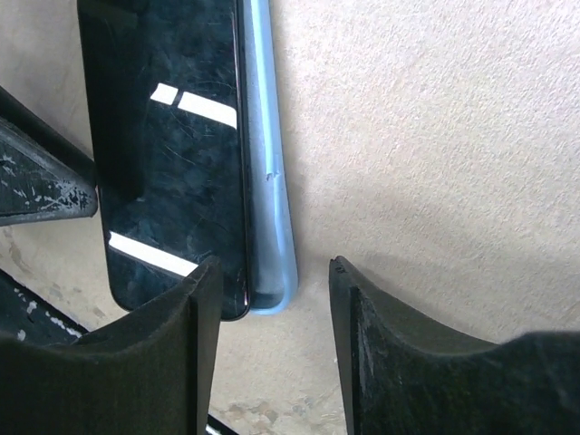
- Tell me if the blue case near <265, 181> is beyond 300 millimetres from the camera.
- No.
- Range to the spot at <267, 363>?
- ~193 millimetres.
- Quick one: depth of the spot at <221, 132>?
- ~154 millimetres.
